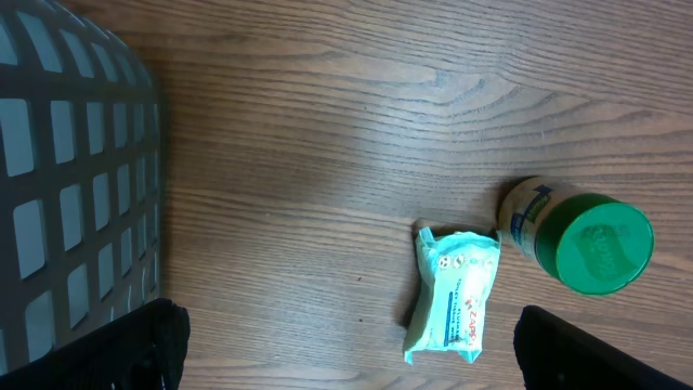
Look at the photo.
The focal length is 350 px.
### What's the straight-line gap from fingertip to the grey basket located at (65, 172) (mm)?
About 123 mm from the grey basket located at (65, 172).

